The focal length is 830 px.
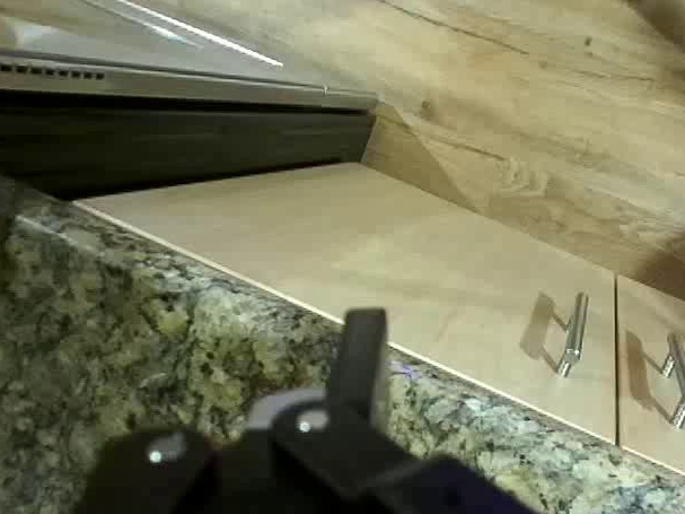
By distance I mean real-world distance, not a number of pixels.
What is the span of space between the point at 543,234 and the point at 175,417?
0.894 meters

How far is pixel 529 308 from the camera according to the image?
0.769m

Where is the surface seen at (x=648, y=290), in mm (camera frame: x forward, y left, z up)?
(1098, -422, -47)

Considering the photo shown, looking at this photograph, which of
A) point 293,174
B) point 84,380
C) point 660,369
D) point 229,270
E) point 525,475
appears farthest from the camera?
point 293,174

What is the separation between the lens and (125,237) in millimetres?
495

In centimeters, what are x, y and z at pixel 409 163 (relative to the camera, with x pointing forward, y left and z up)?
(131.2, -10.7, 14.9)

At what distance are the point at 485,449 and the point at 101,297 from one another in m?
0.223

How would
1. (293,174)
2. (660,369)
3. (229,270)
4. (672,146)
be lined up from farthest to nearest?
1. (672,146)
2. (293,174)
3. (660,369)
4. (229,270)

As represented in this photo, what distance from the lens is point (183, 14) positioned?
4.585ft

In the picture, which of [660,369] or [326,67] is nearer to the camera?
[660,369]

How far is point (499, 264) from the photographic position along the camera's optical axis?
36.11 inches

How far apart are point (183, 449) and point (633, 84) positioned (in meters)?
1.198

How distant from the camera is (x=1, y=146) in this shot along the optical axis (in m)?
0.532

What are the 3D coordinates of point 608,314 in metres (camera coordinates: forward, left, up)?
(0.867, -0.288, -0.062)

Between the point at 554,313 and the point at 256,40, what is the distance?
30.89 inches

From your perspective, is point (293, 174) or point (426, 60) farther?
point (426, 60)

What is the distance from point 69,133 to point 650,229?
89.7 cm

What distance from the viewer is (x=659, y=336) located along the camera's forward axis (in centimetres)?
86.0

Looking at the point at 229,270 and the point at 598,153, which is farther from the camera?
the point at 598,153

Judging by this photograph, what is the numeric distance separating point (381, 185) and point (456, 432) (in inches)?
30.29

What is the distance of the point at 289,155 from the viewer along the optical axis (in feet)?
3.307

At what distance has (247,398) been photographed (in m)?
0.454

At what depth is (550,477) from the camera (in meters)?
0.407
